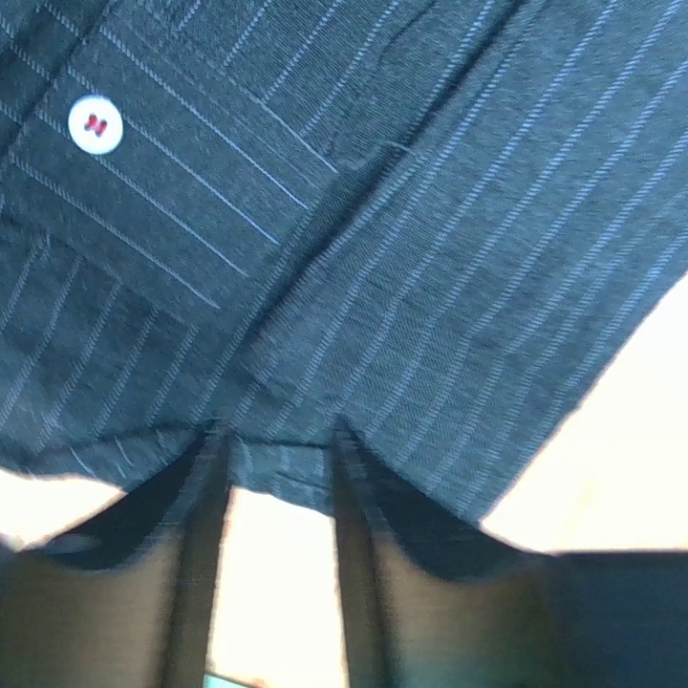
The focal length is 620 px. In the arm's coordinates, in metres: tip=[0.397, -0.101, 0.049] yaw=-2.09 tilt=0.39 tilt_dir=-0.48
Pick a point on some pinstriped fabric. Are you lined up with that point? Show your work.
Pinstriped fabric: pixel (412, 192)
Going straight down, the gripper lands at: (282, 361)
Error right in the image ≈ 0.032 m
Error up in the image ≈ 0.048 m
Image right, in the arm's axes = (cos(yaw), sin(yaw)) = (cos(-2.09), sin(-2.09)) = (-0.496, -0.868)
Image up, in the arm's axes = (-sin(yaw), cos(yaw)) = (0.868, -0.496)
Move = error right × image right + error up × image up = 0.032 × (-0.496, -0.868) + 0.048 × (0.868, -0.496) = (0.026, -0.052) m
Target = tip + move = (0.397, -0.101) + (0.026, -0.052) = (0.423, -0.153) m
Length of the move = √(0.026² + (-0.052)²) = 0.058 m
Lined up (within 0.02 m)? 0.058 ≥ 0.02, so no
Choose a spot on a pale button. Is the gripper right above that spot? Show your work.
Pale button: pixel (94, 120)
Going straight down, the gripper lands at: (282, 361)
Error right in the image ≈ -0.042 m
Error up in the image ≈ 0.067 m
Image right, in the arm's axes = (cos(yaw), sin(yaw)) = (cos(-2.09), sin(-2.09)) = (-0.496, -0.868)
Image up, in the arm's axes = (-sin(yaw), cos(yaw)) = (0.868, -0.496)
Move = error right × image right + error up × image up = -0.042 × (-0.496, -0.868) + 0.067 × (0.868, -0.496) = (0.079, 0.003) m
Target = tip + move = (0.397, -0.101) + (0.079, 0.003) = (0.476, -0.098) m
Length of the move = √(0.079² + 0.003²) = 0.079 m
Lined up (within 0.02 m)? 0.079 ≥ 0.02, so no
